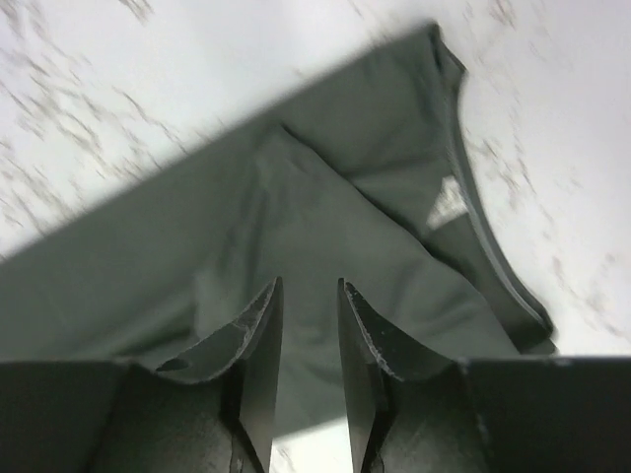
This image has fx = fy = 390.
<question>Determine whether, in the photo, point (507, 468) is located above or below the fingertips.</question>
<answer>below</answer>
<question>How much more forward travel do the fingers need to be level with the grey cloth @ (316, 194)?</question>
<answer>10.3 centimetres</answer>
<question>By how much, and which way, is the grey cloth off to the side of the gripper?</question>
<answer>0.5 centimetres right</answer>
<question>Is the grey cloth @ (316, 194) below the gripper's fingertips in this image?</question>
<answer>no</answer>
